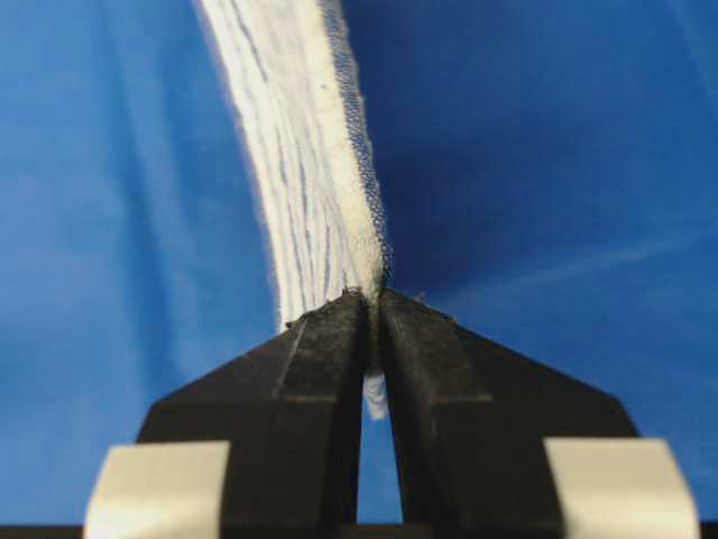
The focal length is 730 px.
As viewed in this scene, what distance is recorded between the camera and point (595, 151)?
0.346 meters

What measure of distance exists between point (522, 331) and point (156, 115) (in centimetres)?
21.1

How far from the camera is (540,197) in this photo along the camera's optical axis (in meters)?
0.343

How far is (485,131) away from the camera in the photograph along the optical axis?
0.354 meters

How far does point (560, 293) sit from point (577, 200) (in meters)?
0.046

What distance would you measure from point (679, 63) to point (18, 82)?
33.9 centimetres

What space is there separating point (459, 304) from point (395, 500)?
0.299 ft

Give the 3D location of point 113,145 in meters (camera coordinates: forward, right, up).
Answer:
(0.372, -0.123, 0.069)

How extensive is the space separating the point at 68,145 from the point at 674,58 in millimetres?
305

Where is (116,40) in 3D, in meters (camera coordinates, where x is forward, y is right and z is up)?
(0.387, -0.126, 0.127)

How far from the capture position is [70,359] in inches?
13.59

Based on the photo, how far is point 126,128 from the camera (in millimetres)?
373

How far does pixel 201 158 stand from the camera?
1.191 feet

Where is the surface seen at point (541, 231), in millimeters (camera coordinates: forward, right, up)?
(339, 87, 22)

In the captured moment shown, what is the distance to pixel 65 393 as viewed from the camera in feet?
1.120

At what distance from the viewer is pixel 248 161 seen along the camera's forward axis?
36.0 centimetres

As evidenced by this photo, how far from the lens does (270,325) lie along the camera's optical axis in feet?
1.114

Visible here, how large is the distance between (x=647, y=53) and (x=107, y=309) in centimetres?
29.0
